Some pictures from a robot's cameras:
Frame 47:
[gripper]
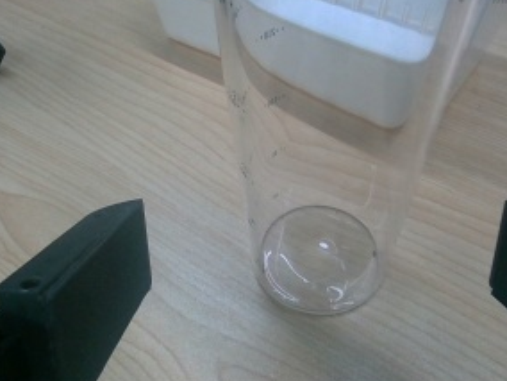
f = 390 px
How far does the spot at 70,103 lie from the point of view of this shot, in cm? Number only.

26.2

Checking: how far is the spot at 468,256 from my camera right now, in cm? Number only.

16.5

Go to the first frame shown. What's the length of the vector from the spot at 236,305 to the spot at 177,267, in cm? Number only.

3.3

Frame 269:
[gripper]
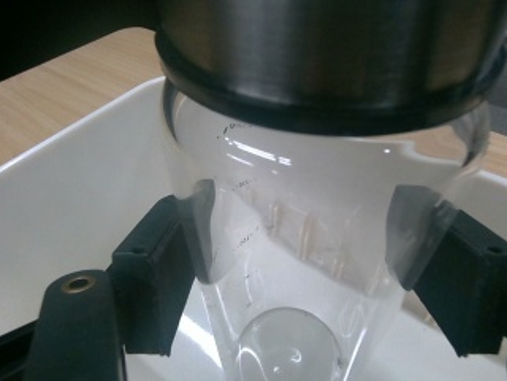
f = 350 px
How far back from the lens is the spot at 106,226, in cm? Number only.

18.6

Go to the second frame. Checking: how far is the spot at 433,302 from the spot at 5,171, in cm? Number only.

15.3

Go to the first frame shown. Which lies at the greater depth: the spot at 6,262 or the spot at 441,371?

spot at 6,262

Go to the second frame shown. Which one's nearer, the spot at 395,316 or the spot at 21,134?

spot at 395,316

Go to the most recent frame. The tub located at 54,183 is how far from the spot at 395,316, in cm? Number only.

17.4

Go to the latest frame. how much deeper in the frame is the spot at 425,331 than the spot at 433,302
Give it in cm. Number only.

8.3

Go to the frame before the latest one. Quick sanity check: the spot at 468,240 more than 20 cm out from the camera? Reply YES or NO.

NO

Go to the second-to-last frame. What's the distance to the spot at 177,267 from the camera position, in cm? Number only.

17.5

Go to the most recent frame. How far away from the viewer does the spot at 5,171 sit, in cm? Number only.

13.5

